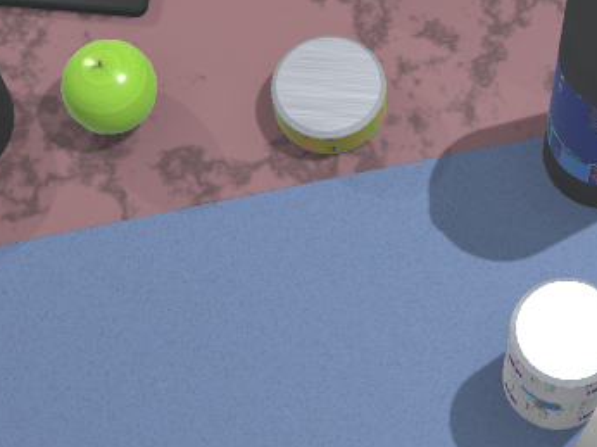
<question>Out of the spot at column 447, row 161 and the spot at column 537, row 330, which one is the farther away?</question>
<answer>The spot at column 447, row 161.</answer>
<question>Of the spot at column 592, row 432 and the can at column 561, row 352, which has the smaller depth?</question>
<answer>The spot at column 592, row 432.</answer>
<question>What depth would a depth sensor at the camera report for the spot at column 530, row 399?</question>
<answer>Around 1064 mm.</answer>
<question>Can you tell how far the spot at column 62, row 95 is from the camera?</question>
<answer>Around 1191 mm.</answer>
